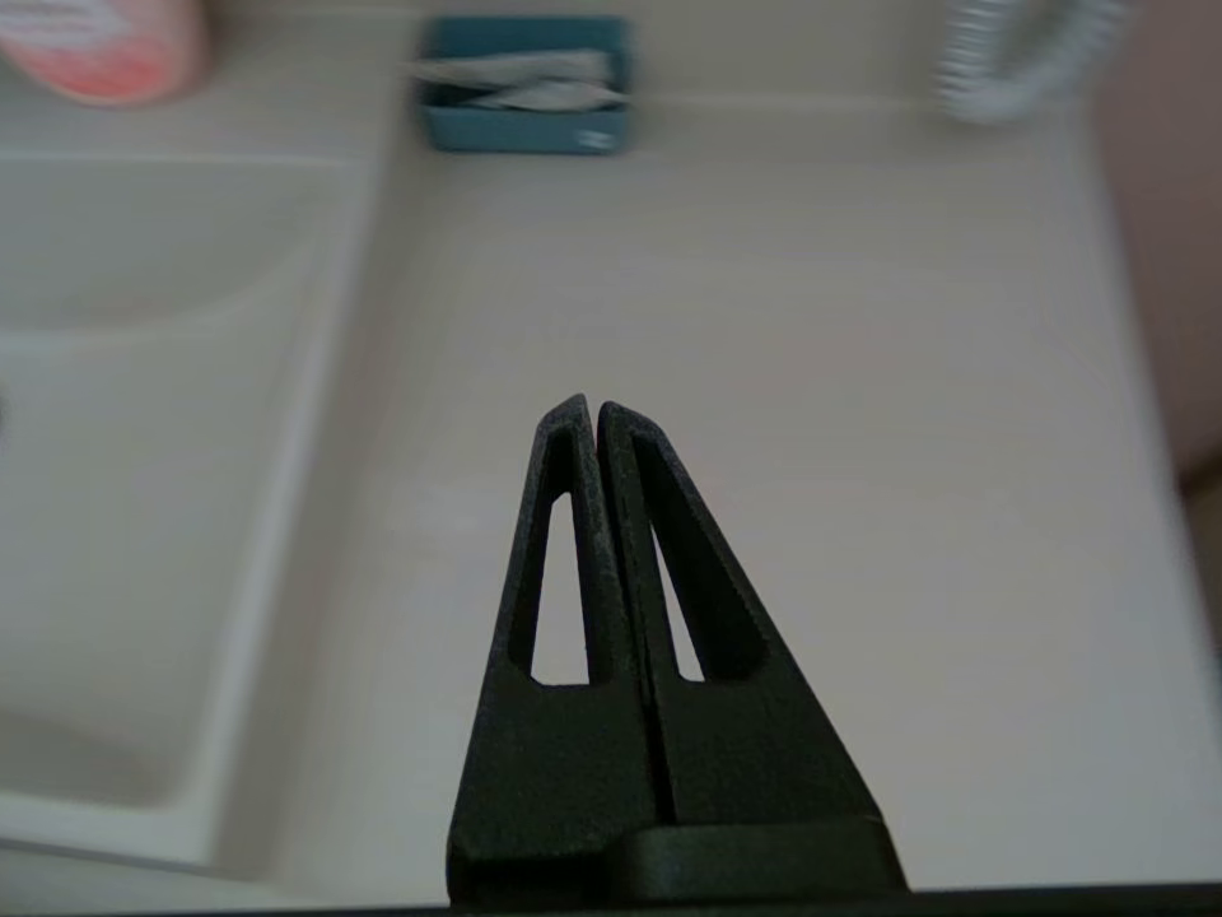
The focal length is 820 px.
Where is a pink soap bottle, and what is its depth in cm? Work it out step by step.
Location: (116, 52)
Opposite edges: (5, 52), (206, 52)
Size in the image = 206 - 5 = 201 px
Actual size: about 10.4 cm
Depth = focal length * actual size / size in the image = 820 * 10.4 / 201 = 42.4 cm
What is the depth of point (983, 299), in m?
0.420
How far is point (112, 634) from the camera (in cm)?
42.8
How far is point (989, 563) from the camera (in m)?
0.363
